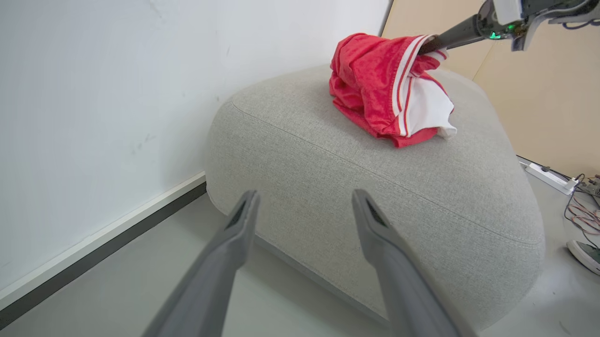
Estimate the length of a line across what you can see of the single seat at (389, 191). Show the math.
Physical size ≈ 53.9 cm
Endpoints: (204, 169), (539, 210)
Size in the image = √((539 - 204)² + (210 - 169)²) = 337 px
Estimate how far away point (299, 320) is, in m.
0.445
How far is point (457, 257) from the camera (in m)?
0.276
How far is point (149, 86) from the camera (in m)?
0.386
